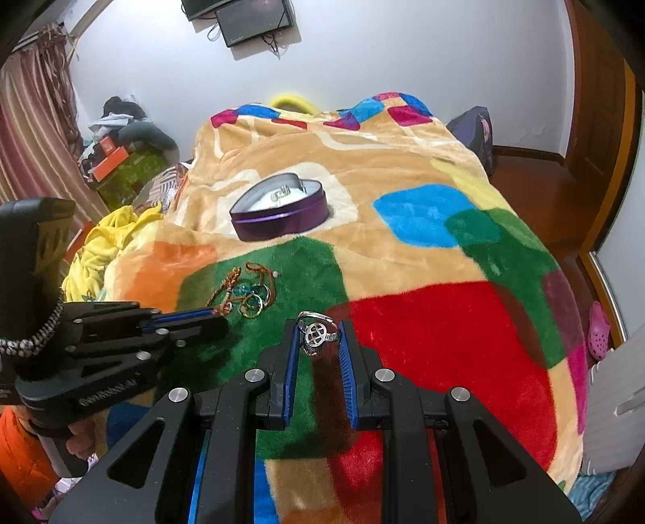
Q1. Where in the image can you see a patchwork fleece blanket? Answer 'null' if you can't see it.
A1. (423, 169)

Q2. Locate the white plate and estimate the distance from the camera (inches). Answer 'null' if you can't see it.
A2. null

